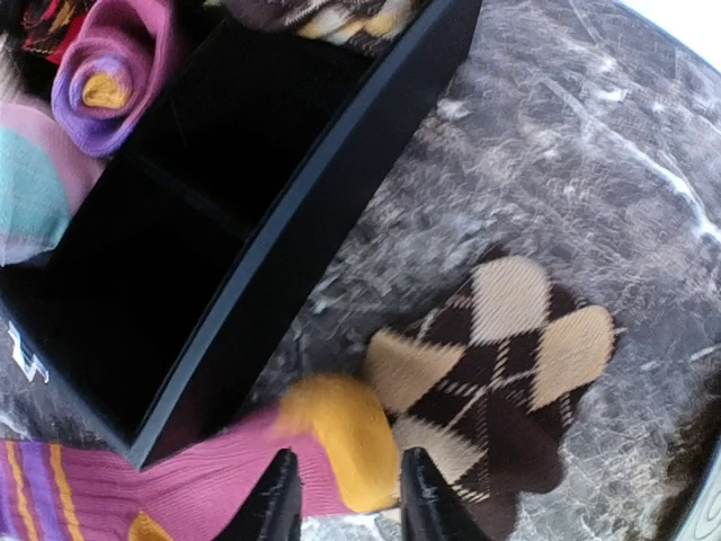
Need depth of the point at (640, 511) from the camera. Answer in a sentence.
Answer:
It's 5.6 in away.
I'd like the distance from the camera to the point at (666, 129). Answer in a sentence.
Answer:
The camera is 6.9 in from the point at (666, 129).
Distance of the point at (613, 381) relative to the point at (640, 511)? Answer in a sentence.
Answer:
The distance is about 3.3 in.
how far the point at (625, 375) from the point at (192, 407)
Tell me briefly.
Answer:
7.7 in
